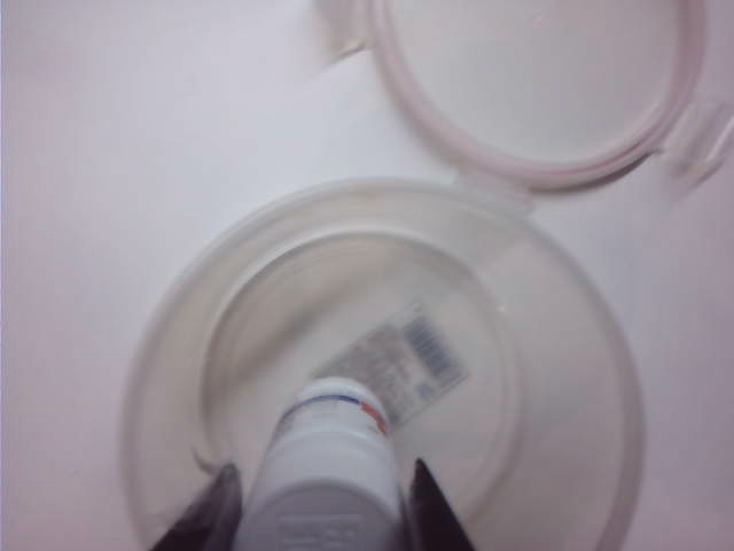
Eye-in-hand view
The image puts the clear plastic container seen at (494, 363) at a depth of 230 millimetres.
